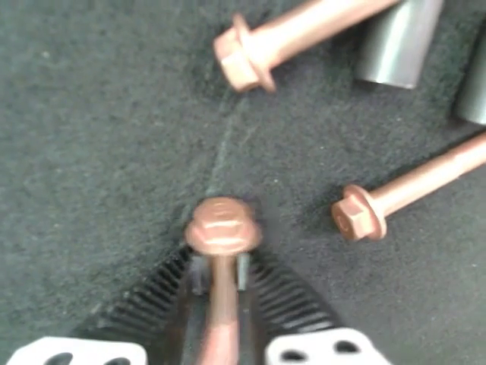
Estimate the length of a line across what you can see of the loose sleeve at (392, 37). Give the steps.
Physical span ≈ 1.8 cm
Edges: (367, 29), (428, 49)
Span in the image = √((428 - 367)² + (49 - 29)²) = 64 px
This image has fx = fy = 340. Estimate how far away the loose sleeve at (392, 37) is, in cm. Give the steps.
Depth = focal length × physical span / span in the image = 340 × 1.8 / 64 = 9.6 cm
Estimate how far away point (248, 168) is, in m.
0.11
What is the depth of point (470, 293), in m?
0.17
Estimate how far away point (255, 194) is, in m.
0.12
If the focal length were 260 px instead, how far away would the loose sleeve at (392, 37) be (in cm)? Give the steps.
Depth = focal length × physical span / span in the image = 260 × 1.8 / 64 = 7.3 cm
